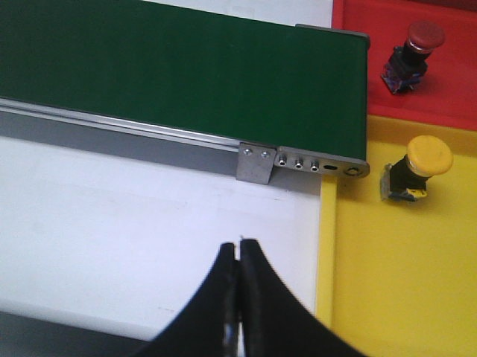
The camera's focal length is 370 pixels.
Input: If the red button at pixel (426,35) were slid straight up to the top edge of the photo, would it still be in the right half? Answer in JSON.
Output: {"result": "yes"}
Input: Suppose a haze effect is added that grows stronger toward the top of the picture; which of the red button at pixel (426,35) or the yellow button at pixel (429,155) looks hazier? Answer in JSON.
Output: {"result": "the red button"}
